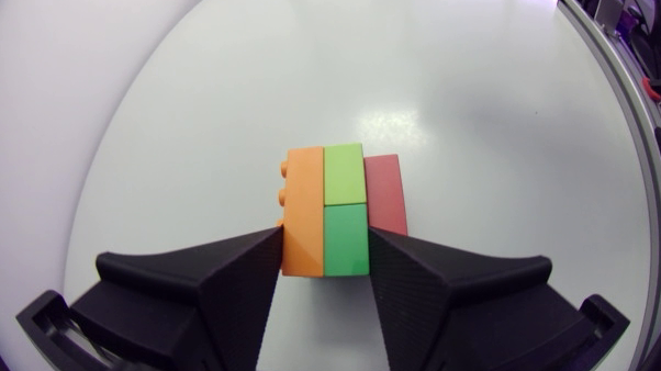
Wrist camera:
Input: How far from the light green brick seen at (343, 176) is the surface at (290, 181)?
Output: 24 mm.
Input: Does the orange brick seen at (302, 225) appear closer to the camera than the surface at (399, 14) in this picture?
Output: Yes.
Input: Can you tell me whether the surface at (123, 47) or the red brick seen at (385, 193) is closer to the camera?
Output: The red brick seen at (385, 193).
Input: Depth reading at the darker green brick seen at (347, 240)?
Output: 100 mm.
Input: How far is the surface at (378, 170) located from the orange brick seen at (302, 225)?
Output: 46 mm.
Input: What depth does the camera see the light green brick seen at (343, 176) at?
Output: 111 mm.
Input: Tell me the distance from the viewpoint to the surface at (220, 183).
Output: 215 mm.
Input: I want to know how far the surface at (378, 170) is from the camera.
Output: 121 mm.
